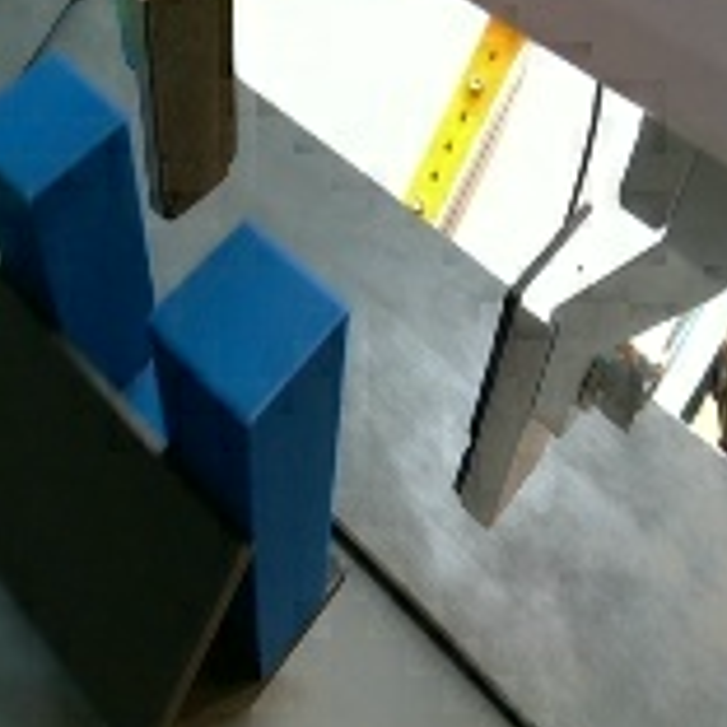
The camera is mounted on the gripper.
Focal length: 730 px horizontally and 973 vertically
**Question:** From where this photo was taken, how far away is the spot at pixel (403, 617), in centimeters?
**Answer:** roughly 37.6 cm

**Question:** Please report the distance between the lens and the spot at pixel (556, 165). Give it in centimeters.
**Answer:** roughly 61.5 cm

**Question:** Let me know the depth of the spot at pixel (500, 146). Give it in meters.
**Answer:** roughly 0.634 m

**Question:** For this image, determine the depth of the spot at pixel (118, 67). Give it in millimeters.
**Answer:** roughly 574 mm

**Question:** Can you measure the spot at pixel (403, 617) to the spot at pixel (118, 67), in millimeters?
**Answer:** roughly 400 mm

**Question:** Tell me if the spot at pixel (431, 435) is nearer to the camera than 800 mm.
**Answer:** yes

